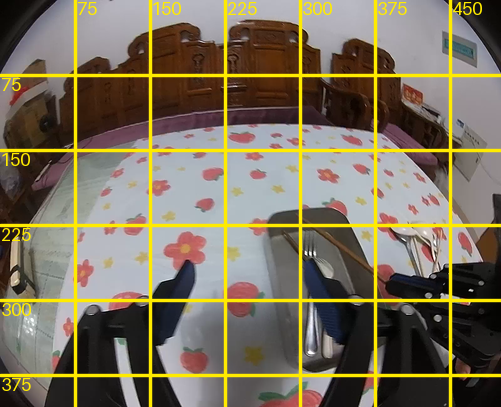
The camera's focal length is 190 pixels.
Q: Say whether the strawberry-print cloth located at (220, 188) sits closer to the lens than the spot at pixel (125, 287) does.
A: No.
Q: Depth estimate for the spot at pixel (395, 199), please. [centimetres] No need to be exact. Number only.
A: 37
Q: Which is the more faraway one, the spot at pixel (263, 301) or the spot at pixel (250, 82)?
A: spot at pixel (250, 82)
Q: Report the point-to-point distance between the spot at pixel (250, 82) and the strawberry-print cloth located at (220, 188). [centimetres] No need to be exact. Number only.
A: 102
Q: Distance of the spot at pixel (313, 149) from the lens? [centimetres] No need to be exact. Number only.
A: 50
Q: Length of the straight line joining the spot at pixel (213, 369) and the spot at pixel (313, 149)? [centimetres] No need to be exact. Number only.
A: 54
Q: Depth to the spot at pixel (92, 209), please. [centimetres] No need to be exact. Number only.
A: 35
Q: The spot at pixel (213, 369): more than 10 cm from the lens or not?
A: Yes.
